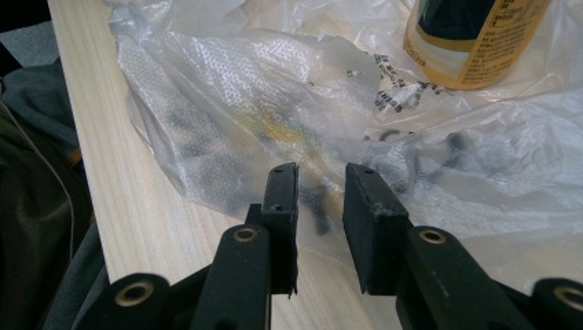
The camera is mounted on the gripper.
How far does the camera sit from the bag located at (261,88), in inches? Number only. 6.3
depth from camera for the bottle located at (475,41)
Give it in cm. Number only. 13.6
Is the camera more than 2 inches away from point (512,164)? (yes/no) Yes.
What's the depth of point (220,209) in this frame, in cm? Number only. 14.9
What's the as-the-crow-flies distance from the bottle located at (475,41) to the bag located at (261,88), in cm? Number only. 10.4
